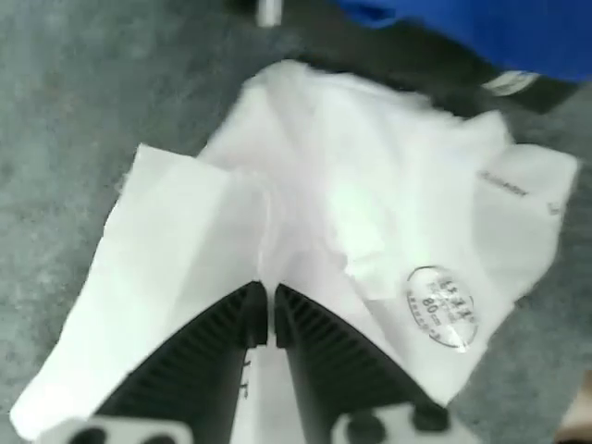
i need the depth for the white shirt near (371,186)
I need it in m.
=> Roughly 0.144 metres.
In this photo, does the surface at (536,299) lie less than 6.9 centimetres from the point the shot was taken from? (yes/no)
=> No.
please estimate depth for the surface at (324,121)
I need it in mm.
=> Roughly 142 millimetres.
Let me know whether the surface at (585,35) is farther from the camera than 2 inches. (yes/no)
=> Yes.
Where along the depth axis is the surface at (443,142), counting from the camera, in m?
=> Roughly 0.140 metres.
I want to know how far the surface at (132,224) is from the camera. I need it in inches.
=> Roughly 6.1 inches.
